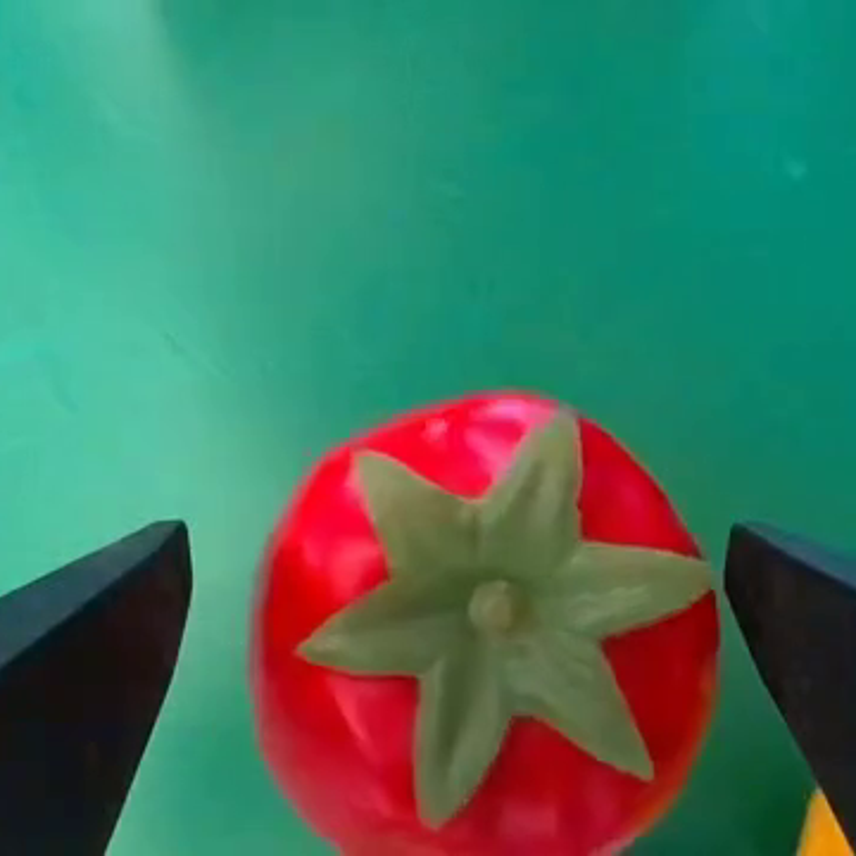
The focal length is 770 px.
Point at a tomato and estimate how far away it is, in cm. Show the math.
Location: (486, 626)
Opposite edges: (253, 624), (716, 624)
Span in the image = 716 - 253 = 463 px
Actual span: about 6.0 cm
Depth = focal length * actual span / span in the image = 770 * 6.0 / 463 = 10.0 cm
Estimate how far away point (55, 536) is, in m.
0.157
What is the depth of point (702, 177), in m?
0.179
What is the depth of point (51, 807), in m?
0.074
